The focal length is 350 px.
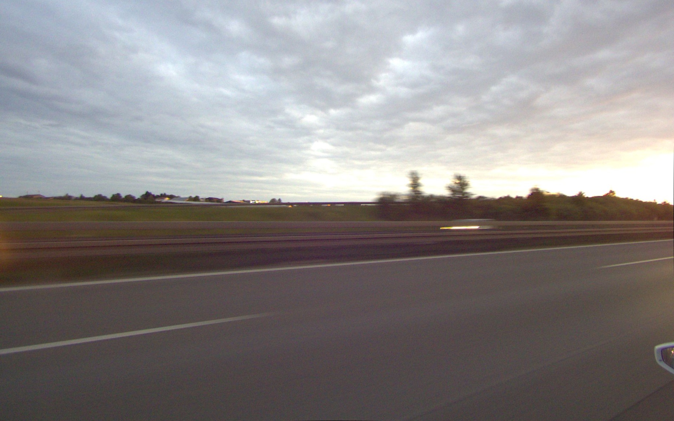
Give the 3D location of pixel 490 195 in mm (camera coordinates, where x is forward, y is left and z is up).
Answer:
(65375, -28658, 3188)

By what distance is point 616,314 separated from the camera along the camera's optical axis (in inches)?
206

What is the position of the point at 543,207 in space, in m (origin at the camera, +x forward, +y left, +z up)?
(63.58, -37.47, 0.96)

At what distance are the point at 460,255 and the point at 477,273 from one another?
365 cm

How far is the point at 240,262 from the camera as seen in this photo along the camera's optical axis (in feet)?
32.6

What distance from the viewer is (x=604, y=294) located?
257 inches

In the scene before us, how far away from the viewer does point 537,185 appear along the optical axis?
64.4m

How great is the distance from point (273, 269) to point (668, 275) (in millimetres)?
9881

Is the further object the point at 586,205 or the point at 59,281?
the point at 586,205

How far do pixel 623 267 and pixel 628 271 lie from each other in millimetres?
618

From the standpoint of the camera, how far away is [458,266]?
953 cm

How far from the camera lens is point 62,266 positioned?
7912 millimetres

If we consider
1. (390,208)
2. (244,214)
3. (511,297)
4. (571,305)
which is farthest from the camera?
(390,208)

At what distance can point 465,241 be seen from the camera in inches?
669

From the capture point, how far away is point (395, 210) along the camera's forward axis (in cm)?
4887

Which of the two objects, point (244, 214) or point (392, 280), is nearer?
point (392, 280)

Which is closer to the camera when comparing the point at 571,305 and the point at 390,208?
the point at 571,305

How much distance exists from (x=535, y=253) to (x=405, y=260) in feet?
18.8

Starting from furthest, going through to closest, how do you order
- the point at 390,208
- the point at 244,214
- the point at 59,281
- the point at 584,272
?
1. the point at 390,208
2. the point at 244,214
3. the point at 584,272
4. the point at 59,281

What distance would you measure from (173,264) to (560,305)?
8.67 meters

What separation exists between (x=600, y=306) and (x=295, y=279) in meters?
5.53

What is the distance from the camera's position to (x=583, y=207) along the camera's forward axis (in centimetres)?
7528

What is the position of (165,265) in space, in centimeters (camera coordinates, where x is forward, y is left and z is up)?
(919, 463, -133)
